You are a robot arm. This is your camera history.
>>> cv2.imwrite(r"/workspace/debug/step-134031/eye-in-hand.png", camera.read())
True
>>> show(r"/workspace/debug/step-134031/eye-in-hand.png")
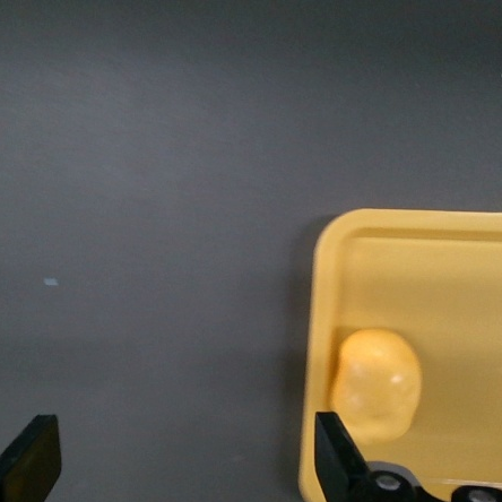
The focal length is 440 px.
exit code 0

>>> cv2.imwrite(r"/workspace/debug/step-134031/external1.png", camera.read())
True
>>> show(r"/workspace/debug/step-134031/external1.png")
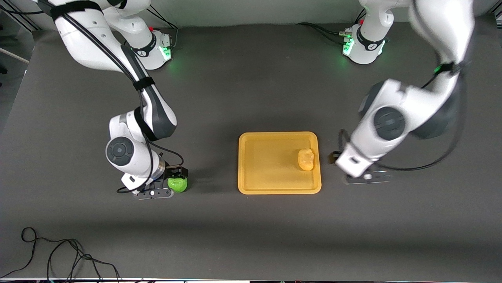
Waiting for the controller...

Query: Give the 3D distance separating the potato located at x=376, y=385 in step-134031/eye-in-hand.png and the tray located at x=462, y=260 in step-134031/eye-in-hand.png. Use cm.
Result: About 12.7 centimetres
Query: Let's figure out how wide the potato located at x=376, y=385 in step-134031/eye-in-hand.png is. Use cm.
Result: About 6.4 centimetres
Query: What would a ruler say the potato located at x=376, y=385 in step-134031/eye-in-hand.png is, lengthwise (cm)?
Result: About 9.0 centimetres
